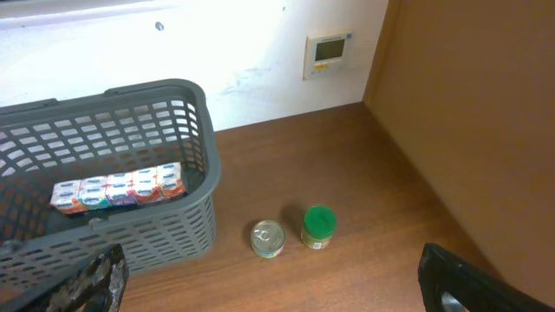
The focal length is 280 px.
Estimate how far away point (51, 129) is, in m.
0.533
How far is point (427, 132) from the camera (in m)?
0.704
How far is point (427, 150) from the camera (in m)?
0.715
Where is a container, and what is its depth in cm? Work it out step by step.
Pixel: (321, 220)
Edge pixels: (314, 248), (323, 206)
Apparent span = √((323 - 314)² + (248 - 206)²) = 43 px
Actual span ≈ 9.3 cm
Distance from the camera = focal length × actual span / apparent span = 280 × 9.3 / 43 = 60.6 cm
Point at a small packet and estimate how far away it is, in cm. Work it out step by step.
Pixel: (120, 196)
Edge pixels: (106, 194), (133, 194)
Apparent span = 133 - 106 = 27 px
Actual span ≈ 5.5 cm
Distance from the camera = focal length × actual span / apparent span = 280 × 5.5 / 27 = 57.0 cm
